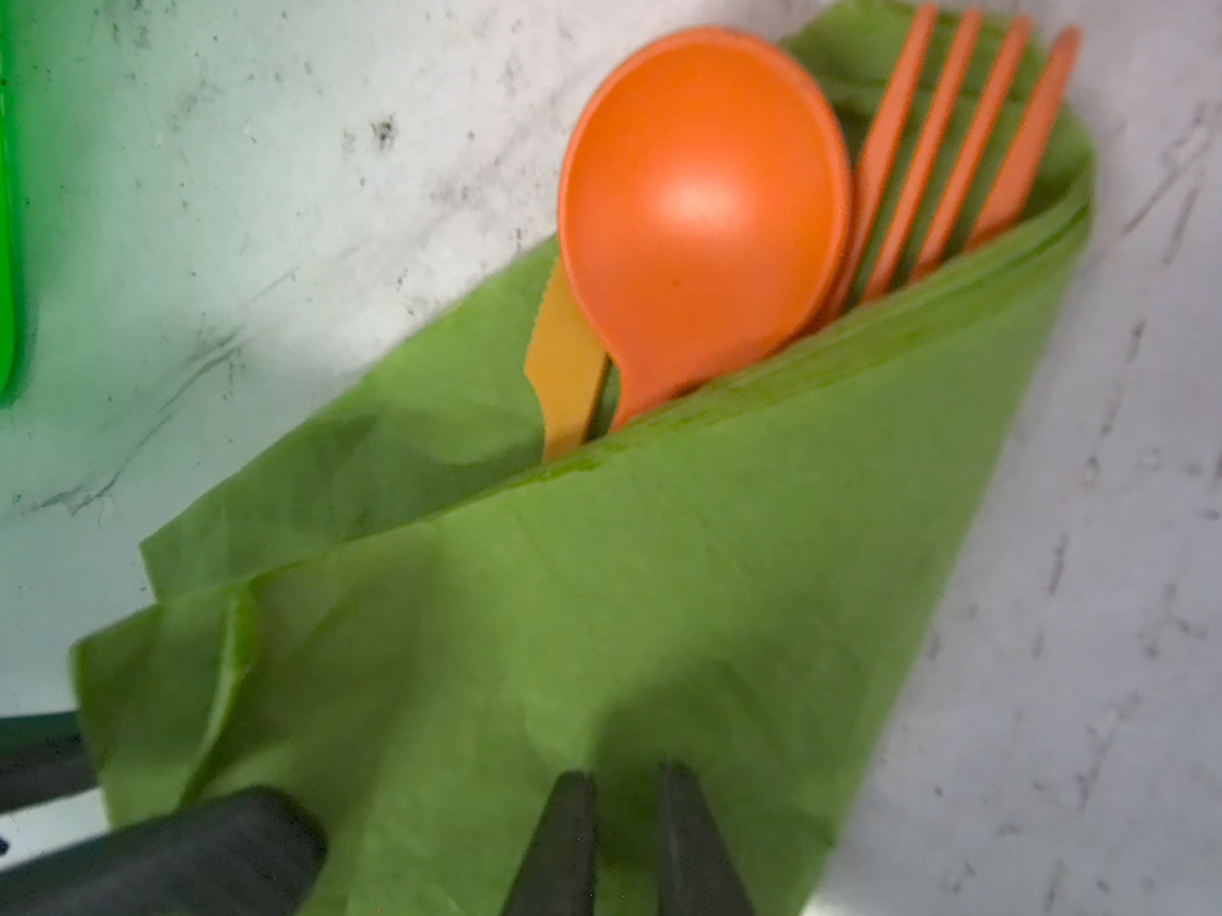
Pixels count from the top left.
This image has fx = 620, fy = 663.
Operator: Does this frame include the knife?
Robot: Yep.
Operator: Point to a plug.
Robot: The camera can't see the plug from here.
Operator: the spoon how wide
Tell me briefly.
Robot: I'd put it at 4 centimetres.
